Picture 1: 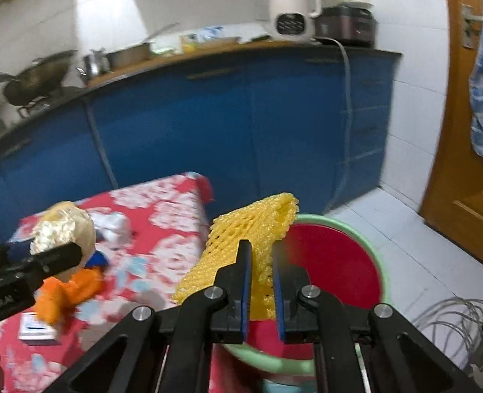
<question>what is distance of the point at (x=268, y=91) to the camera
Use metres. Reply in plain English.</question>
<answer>Roughly 0.679 metres.</answer>
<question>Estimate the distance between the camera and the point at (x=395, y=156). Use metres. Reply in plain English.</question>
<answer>The camera is 1.035 metres from the point at (x=395, y=156).</answer>
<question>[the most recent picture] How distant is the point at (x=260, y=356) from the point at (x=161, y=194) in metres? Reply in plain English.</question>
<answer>Roughly 0.361 metres in a straight line.</answer>
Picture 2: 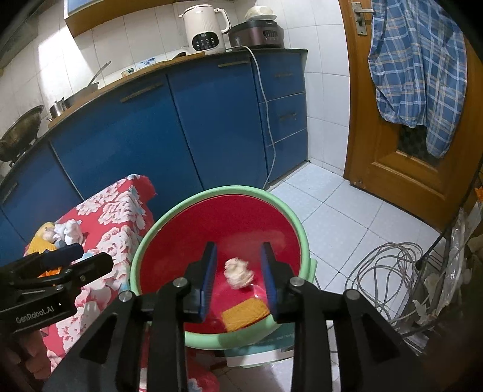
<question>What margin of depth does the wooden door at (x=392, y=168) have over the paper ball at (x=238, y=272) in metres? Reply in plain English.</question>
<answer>About 0.320 metres.</answer>
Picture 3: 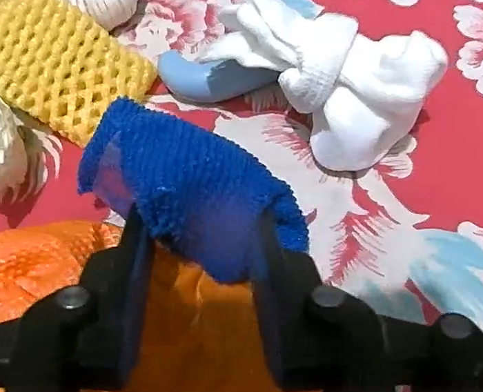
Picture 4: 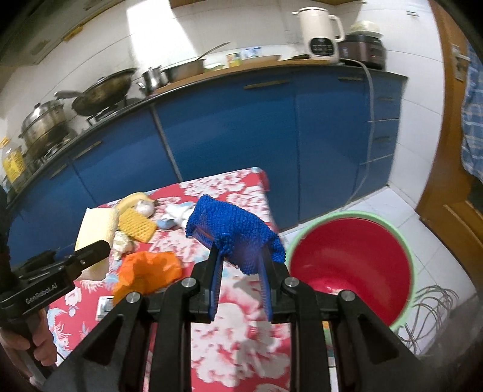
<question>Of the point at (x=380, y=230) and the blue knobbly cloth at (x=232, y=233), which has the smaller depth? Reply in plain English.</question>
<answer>The closer one is the blue knobbly cloth at (x=232, y=233).</answer>
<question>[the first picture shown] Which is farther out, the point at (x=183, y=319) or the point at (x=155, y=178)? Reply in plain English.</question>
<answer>It would be the point at (x=155, y=178).</answer>
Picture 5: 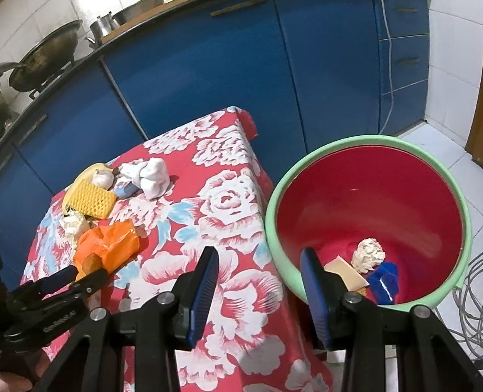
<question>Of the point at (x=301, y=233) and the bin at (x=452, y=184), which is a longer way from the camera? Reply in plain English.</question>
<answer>the point at (x=301, y=233)</answer>
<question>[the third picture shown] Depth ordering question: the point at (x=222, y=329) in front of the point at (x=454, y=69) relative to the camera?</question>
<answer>Yes</answer>
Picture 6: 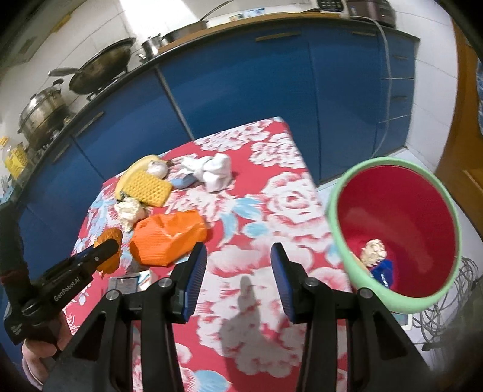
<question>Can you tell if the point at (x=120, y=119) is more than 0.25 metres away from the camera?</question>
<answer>Yes</answer>
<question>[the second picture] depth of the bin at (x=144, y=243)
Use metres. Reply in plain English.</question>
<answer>0.254 metres.</answer>
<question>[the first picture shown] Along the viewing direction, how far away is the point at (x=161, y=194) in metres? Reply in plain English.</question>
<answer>Around 0.462 metres.</answer>
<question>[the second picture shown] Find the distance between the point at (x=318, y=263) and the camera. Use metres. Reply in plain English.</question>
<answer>Close to 0.708 metres.</answer>
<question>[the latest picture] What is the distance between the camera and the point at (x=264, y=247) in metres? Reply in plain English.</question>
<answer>The point at (x=264, y=247) sits about 0.203 metres away.</answer>
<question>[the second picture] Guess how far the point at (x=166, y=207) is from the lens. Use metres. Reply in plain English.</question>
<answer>0.745 metres or so.</answer>
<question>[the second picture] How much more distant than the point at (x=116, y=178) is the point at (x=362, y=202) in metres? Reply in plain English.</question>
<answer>The point at (x=362, y=202) is 0.327 metres farther back.</answer>
